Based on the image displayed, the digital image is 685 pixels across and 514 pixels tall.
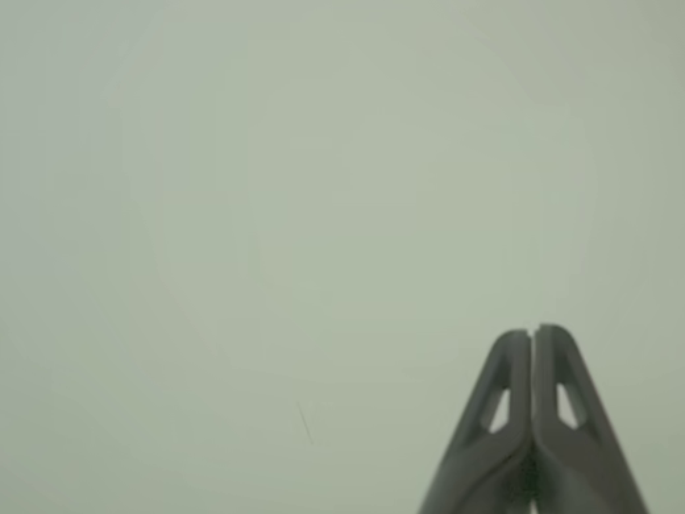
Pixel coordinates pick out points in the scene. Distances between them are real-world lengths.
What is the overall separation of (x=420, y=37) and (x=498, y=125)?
0.12 metres

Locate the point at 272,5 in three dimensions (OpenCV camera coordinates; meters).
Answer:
(-0.064, -0.249, 0.751)

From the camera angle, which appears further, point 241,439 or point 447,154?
point 241,439

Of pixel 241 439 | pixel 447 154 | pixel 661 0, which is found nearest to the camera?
pixel 661 0

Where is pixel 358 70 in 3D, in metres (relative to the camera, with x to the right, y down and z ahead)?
(0.022, -0.194, 0.756)

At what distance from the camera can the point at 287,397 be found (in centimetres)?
95.0

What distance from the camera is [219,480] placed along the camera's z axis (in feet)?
3.41

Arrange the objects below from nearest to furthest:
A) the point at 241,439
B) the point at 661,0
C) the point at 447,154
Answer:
1. the point at 661,0
2. the point at 447,154
3. the point at 241,439

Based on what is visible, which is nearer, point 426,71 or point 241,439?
point 426,71

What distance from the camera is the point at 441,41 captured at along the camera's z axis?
0.73 m

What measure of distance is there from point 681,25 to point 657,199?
182 mm

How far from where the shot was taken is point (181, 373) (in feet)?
3.18

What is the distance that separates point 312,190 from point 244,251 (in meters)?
0.12

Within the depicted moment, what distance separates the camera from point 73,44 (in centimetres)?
81.4

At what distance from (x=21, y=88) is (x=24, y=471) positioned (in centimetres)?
59.2

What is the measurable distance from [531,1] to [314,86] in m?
0.24

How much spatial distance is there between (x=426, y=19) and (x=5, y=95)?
1.549 ft

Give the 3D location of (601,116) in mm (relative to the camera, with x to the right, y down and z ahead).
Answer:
(280, -157, 713)

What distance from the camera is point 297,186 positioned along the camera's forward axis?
2.702ft

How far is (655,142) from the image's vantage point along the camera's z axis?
70.8 centimetres

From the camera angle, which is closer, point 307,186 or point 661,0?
point 661,0

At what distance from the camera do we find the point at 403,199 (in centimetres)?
80.2

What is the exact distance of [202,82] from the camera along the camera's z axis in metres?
0.80
